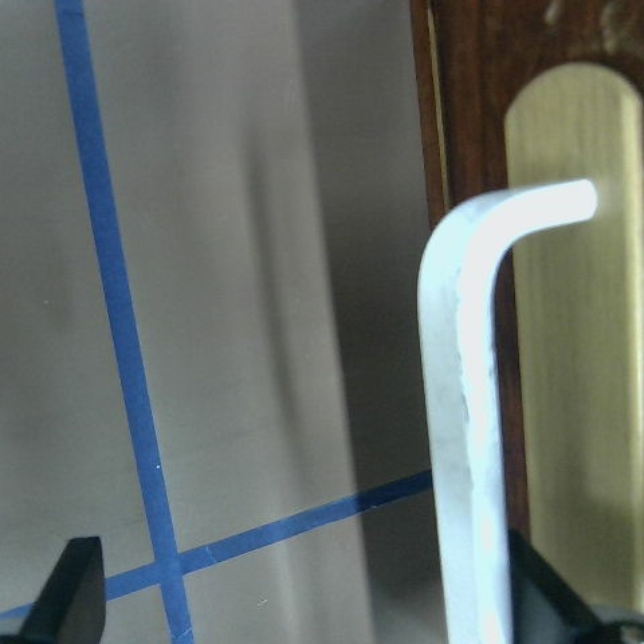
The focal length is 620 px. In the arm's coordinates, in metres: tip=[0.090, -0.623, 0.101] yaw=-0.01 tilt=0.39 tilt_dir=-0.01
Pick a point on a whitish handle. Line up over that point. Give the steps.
Whitish handle: at (464, 403)
Where the gripper would land: (177, 441)
Error right in the image ≈ 0.022 m
Error up in the image ≈ 0.044 m
Image right, in the arm's axes = (cos(yaw), sin(yaw)) = (cos(-0.01), sin(-0.01)) = (1.000, -0.010)
Image up, in the arm's axes = (-sin(yaw), cos(yaw)) = (0.010, 1.000)
Move = error right × image right + error up × image up = 0.022 × (1.000, -0.010) + 0.044 × (0.010, 1.000) = (0.022, 0.044) m
New position = tip + move = (0.090, -0.623) + (0.022, 0.044) = (0.112, -0.579) m
Length of the move = √(0.022² + 0.044²) = 0.049 m
Already lined up (within 0.02 m)? 0.049 ≥ 0.02, so no
